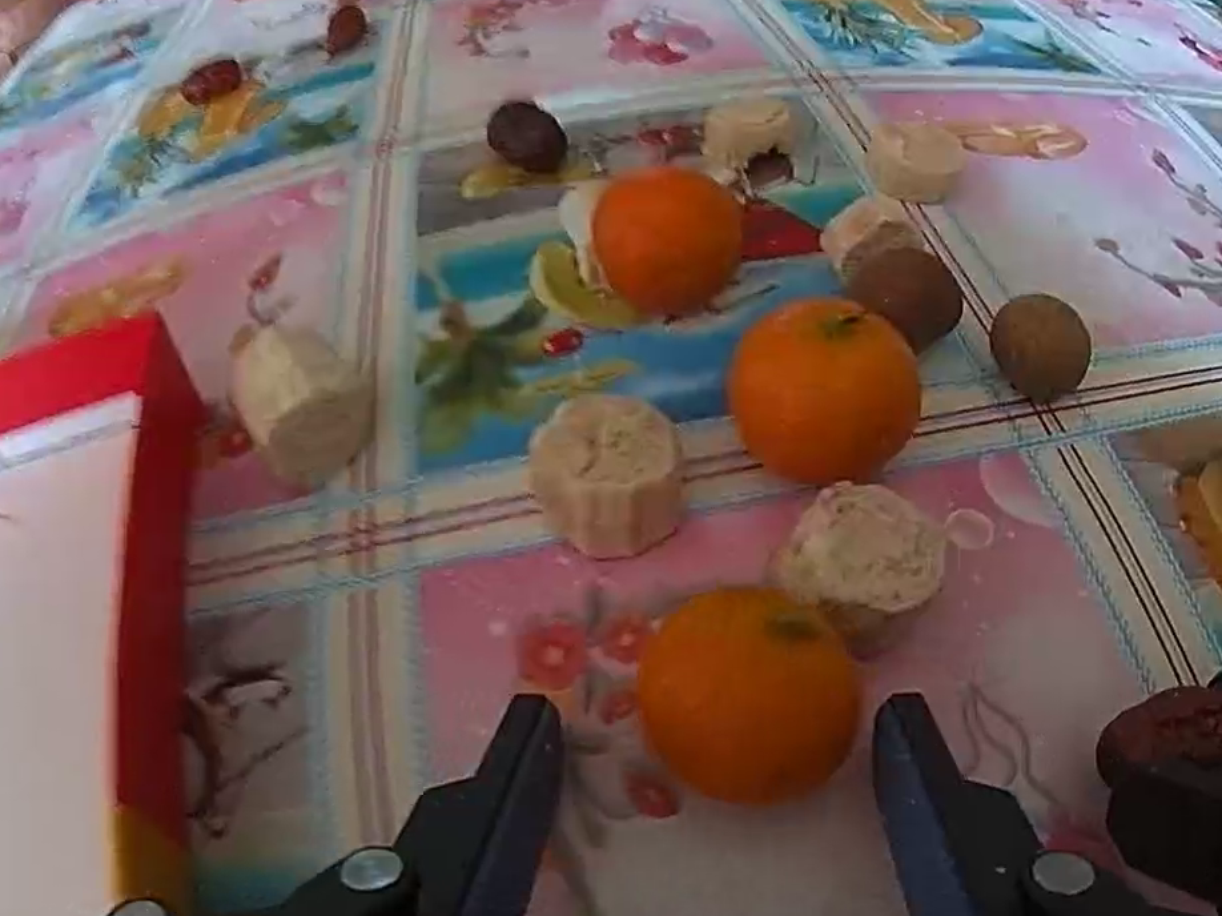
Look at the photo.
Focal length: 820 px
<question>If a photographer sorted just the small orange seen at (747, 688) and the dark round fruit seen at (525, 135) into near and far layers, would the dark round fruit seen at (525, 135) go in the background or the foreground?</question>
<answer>the background</answer>
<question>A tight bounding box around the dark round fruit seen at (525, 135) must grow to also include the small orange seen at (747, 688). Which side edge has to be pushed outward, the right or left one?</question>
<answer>right</answer>
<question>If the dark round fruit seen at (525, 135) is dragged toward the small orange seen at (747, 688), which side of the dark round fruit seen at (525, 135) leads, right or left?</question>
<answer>right</answer>
